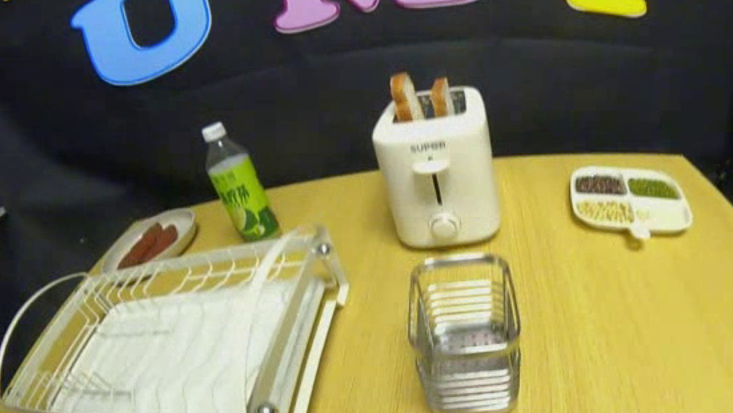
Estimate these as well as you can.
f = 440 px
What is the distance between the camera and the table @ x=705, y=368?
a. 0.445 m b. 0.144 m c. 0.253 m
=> c
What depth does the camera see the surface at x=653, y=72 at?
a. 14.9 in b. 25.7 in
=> b
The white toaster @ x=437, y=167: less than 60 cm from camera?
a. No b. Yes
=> b
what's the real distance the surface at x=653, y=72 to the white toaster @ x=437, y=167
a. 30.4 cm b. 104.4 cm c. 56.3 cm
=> c
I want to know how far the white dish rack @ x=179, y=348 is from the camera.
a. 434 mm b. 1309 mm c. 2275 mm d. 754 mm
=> a
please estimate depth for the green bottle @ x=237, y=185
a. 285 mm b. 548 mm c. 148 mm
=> b
